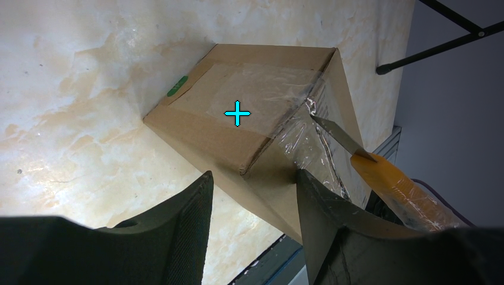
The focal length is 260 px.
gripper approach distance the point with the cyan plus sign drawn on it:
2.7 cm
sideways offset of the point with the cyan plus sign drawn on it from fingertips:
1.0 cm left
